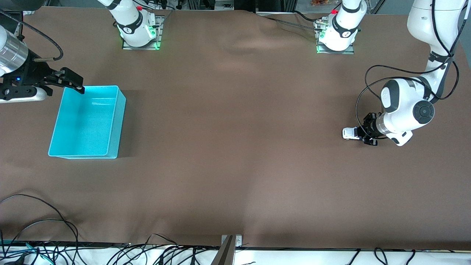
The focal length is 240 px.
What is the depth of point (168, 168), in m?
1.05
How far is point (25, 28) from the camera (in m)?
1.30
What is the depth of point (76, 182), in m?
1.03
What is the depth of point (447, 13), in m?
0.60
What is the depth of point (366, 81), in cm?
118.8
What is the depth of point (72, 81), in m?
0.61
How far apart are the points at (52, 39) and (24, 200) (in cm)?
82.9
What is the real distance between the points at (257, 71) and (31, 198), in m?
1.15
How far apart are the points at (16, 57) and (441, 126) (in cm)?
154.7
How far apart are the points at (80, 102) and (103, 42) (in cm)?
35.9
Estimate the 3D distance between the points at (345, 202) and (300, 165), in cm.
23.5
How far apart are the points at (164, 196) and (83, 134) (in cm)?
48.3
